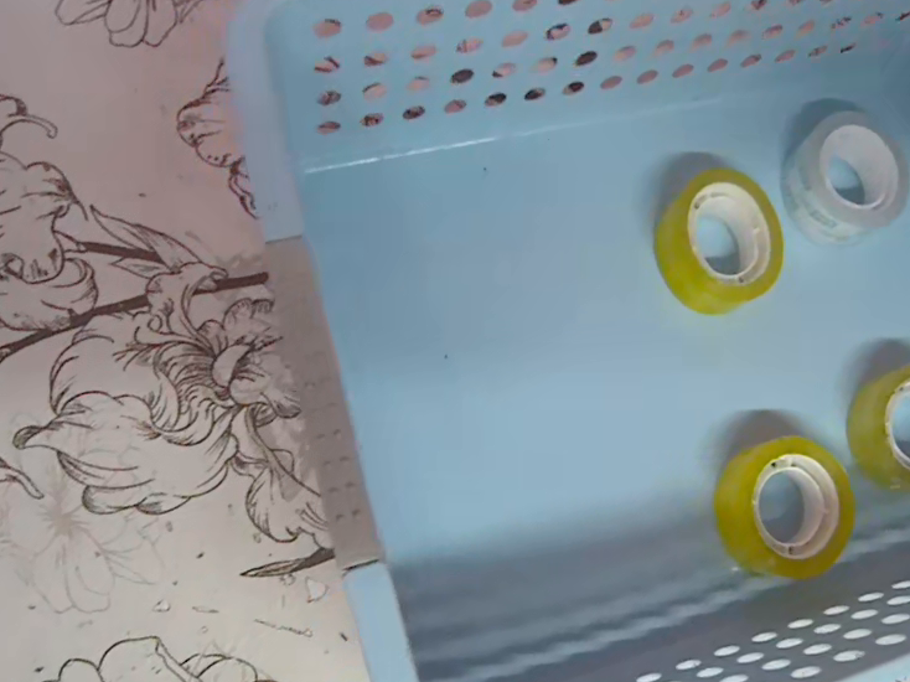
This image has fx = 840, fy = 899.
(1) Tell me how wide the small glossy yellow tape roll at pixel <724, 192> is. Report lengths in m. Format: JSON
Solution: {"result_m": 0.048}
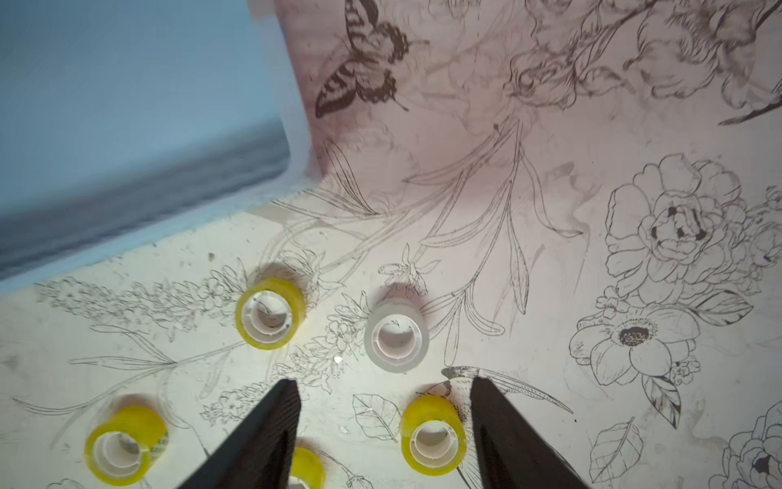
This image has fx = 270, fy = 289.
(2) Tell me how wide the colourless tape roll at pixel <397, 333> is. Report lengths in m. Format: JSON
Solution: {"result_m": 0.048}
